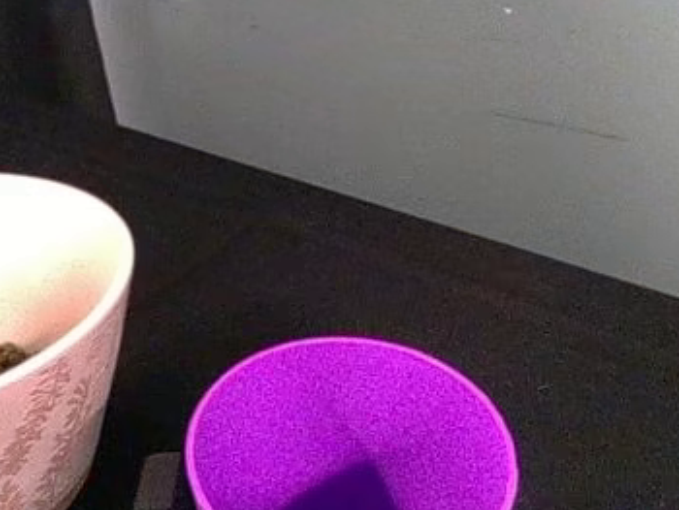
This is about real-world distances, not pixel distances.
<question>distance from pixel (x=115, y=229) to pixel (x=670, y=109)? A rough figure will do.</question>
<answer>about 51 centimeters</answer>
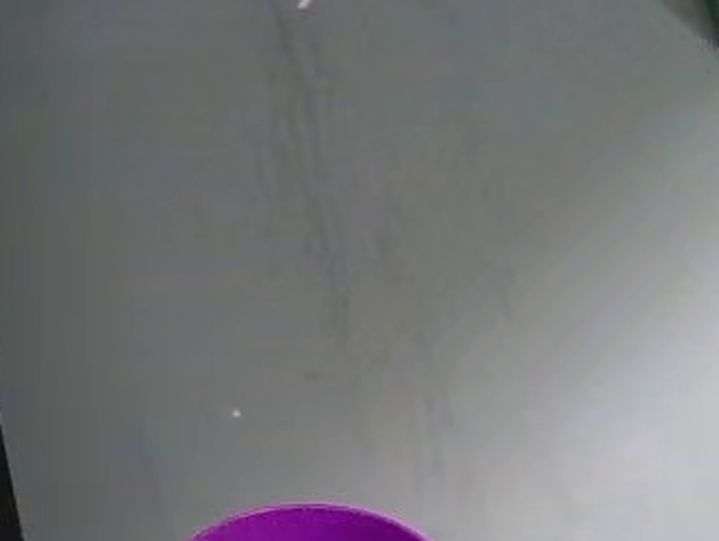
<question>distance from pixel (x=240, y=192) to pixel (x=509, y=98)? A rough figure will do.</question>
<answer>about 23 centimeters</answer>
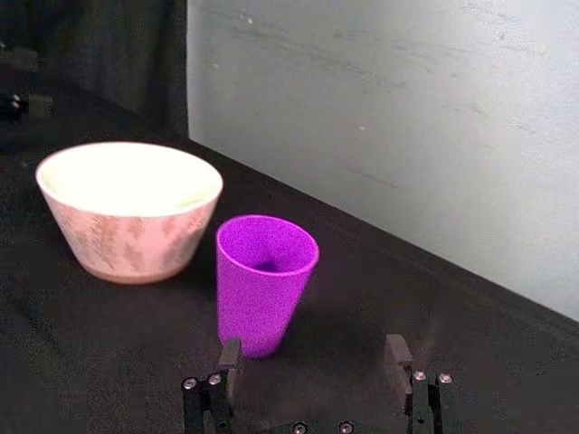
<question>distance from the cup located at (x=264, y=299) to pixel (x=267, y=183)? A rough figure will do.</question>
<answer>about 30 centimeters</answer>
